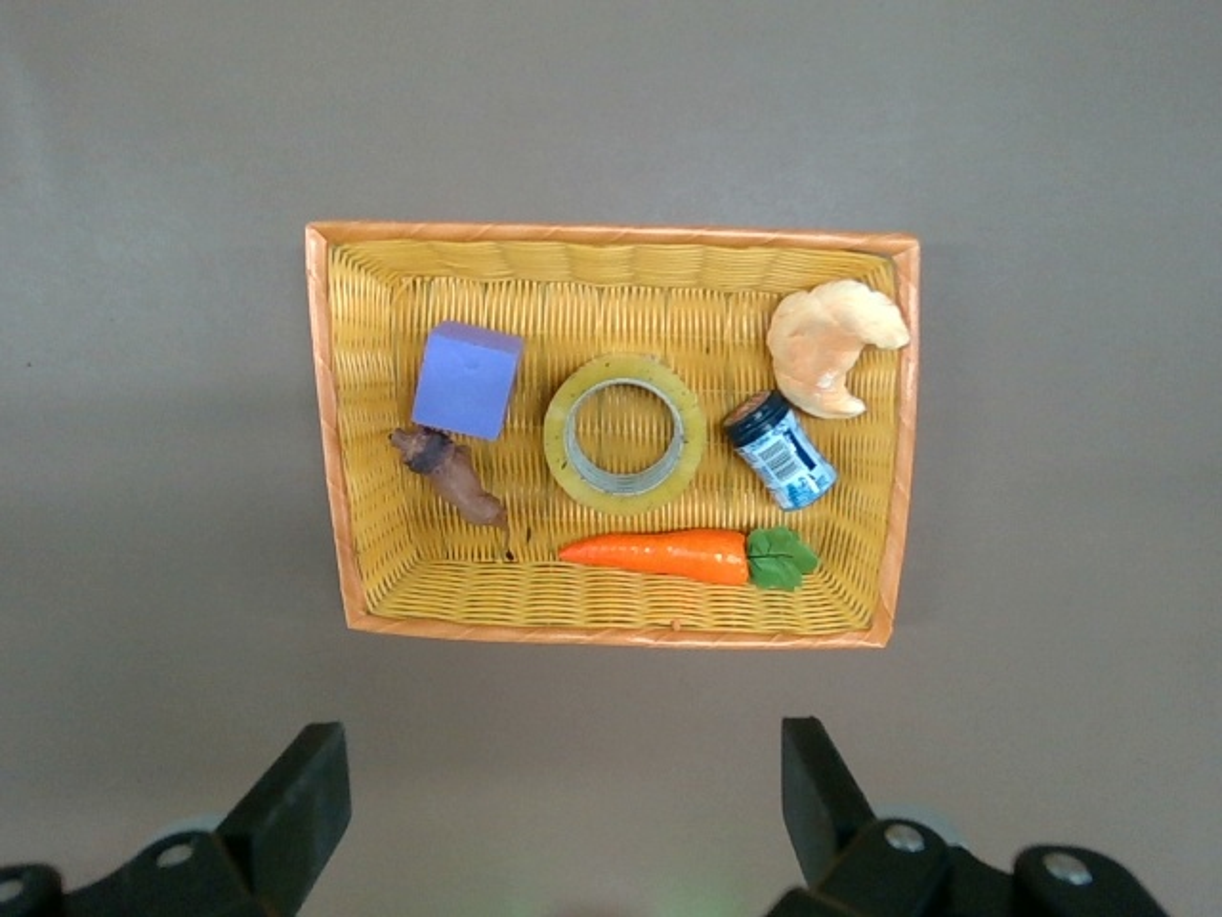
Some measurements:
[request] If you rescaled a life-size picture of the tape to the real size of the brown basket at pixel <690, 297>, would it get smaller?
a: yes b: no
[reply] b
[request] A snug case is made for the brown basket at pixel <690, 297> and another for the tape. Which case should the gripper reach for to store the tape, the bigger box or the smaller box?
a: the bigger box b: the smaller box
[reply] b
